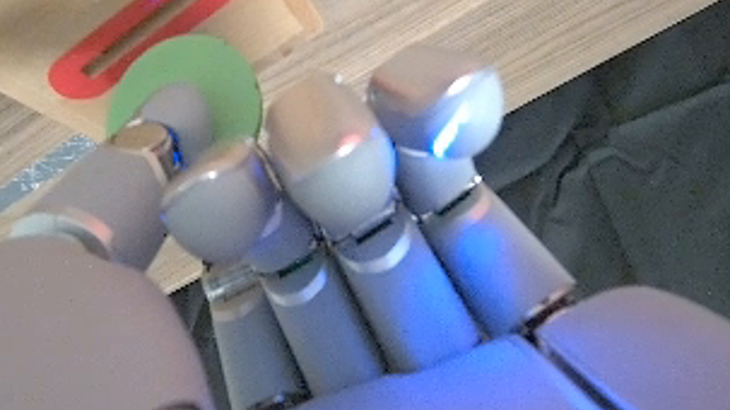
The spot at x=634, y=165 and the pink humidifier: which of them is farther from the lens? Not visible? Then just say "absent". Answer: absent
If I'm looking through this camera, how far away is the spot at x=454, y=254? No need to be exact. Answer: 0.10 m.
